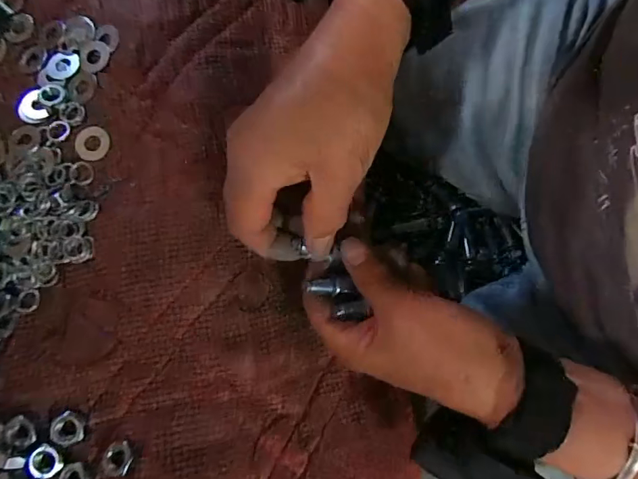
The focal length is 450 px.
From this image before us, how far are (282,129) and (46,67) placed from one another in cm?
19.6

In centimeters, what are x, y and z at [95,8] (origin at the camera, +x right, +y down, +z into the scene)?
(-15.0, -15.5, 30.5)

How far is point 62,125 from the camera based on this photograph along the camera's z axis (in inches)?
11.15

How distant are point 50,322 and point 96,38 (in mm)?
183

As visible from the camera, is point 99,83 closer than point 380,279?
No

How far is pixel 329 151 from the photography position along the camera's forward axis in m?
0.208

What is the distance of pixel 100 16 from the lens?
0.303 meters

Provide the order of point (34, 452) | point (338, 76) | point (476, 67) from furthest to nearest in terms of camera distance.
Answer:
1. point (476, 67)
2. point (34, 452)
3. point (338, 76)

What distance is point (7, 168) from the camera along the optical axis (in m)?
0.278

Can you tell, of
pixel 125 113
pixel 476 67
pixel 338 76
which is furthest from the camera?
pixel 476 67

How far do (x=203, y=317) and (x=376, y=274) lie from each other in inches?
3.99

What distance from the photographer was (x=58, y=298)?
0.257m

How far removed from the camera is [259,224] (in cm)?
22.8

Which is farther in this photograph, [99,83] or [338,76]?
[99,83]

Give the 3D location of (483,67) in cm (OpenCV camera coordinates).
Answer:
(12.7, -13.3, 35.1)

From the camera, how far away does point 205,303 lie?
261mm

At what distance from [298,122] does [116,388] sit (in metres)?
0.172

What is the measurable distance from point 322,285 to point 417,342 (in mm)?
64

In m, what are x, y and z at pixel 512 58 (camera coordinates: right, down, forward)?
(0.148, -0.138, 0.346)

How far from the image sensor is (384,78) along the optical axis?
20.3 cm

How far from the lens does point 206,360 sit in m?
0.255

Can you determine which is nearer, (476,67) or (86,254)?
(86,254)
